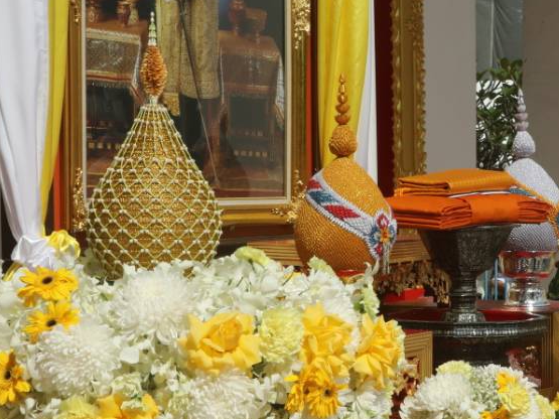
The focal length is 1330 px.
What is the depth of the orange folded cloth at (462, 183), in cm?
319.7
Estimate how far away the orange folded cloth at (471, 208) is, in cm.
313.1
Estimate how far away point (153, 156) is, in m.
2.021
